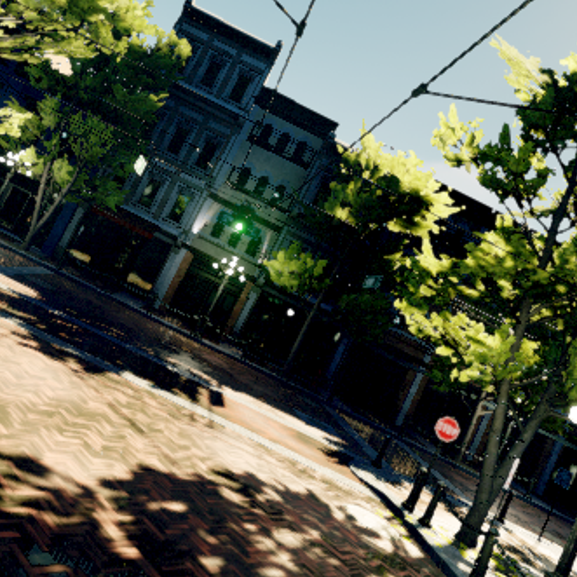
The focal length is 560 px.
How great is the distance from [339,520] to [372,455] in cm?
782

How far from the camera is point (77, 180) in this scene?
23748 mm

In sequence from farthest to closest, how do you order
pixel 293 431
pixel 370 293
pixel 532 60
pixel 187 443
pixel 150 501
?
pixel 370 293 > pixel 293 431 > pixel 532 60 > pixel 187 443 > pixel 150 501

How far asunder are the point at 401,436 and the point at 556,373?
13.2 metres

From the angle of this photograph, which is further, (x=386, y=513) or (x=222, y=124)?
(x=222, y=124)

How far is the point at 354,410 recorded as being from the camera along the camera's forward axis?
25.7 metres

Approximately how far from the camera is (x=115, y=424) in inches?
328

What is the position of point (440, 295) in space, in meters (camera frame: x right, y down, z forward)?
(3.04, 0.08, 11.71)

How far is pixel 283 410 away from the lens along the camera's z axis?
17.0 meters

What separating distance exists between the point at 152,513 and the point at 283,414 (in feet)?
33.8

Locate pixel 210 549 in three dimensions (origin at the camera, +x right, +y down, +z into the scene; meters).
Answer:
(-0.85, 2.71, 6.13)

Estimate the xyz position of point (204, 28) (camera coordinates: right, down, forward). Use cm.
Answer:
(-425, -1312, 2664)

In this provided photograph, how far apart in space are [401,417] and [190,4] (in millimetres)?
23043

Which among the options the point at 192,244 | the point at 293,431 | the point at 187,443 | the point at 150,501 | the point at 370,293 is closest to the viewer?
the point at 150,501

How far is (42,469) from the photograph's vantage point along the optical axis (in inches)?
231

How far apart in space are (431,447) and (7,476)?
2341 centimetres

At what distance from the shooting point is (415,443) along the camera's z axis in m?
24.6

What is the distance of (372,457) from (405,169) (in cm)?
1028

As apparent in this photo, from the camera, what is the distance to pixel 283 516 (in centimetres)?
825

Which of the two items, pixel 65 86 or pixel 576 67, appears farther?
pixel 65 86

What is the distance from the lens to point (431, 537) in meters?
10.7

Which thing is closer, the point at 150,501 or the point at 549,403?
the point at 150,501

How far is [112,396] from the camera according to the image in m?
9.59
